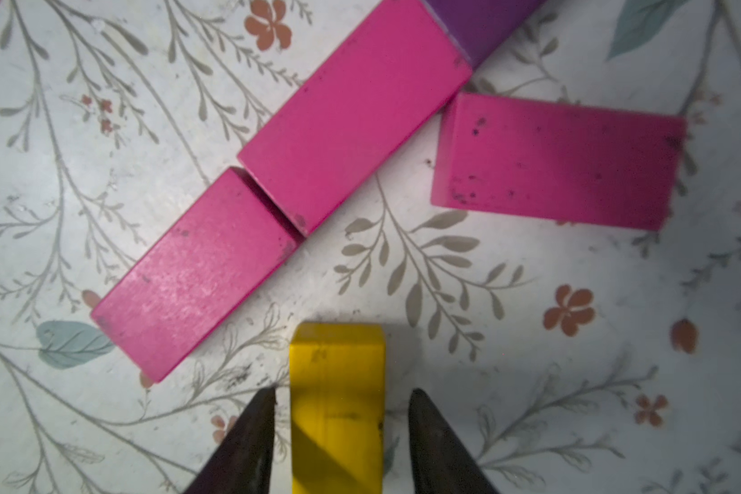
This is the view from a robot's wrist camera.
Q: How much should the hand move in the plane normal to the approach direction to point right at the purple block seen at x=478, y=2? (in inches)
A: The sideways and vertical offset from the gripper's axis to the purple block seen at x=478, y=2 is 1.3 inches to the right and 4.0 inches up.
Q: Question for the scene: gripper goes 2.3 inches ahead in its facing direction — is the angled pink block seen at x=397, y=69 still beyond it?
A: no
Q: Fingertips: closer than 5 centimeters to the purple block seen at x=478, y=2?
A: no
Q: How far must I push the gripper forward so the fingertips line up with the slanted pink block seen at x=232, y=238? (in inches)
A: About 0.5 inches along the axis.
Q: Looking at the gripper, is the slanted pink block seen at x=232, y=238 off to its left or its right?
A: left
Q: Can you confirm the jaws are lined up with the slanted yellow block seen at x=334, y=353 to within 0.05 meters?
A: yes
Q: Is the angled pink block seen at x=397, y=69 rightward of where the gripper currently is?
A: yes
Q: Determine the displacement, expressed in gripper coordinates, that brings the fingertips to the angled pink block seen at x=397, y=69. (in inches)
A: It's 0.5 inches to the right, 3.5 inches up and 1.0 inches forward in the gripper's frame.
